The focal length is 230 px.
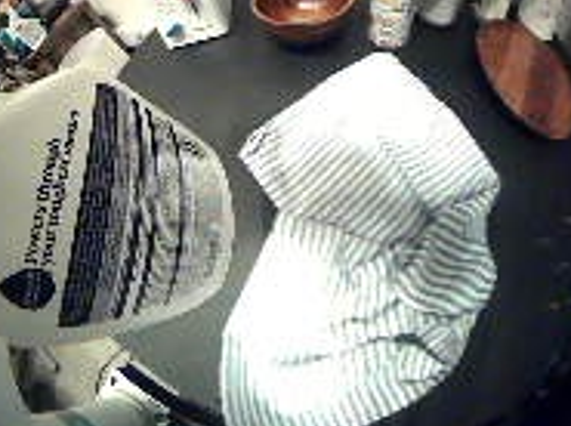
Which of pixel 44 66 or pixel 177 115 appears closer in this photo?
pixel 177 115

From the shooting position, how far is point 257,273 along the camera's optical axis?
0.30 m

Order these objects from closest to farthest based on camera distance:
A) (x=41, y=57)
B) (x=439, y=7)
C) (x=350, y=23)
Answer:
(x=439, y=7) → (x=350, y=23) → (x=41, y=57)

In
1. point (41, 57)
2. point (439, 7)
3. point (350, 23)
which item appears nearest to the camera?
point (439, 7)

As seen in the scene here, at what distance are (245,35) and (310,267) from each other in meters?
0.45

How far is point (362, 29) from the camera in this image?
0.35 metres

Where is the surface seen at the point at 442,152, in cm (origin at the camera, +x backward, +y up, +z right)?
(-29.6, 6.0, 22.1)

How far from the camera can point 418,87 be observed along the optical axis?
12.00 inches

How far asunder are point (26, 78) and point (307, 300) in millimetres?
1408

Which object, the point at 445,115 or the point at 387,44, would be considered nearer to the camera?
the point at 445,115

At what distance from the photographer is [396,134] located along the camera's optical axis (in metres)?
0.31

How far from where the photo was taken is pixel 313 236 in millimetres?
291

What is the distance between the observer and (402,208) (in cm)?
28.4

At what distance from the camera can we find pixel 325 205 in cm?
30.7

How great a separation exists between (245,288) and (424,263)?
0.20 m

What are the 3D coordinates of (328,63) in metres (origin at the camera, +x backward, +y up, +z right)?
(-0.347, 0.247, 0.087)

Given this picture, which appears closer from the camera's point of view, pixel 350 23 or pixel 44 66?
pixel 350 23

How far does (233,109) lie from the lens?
1.163 feet

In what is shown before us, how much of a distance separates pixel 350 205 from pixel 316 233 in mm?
54

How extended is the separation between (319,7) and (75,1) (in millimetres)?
1377

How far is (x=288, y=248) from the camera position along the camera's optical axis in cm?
29.6

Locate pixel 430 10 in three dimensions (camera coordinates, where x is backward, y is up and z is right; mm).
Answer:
(-289, 321, 299)

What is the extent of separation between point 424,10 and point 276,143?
386 millimetres
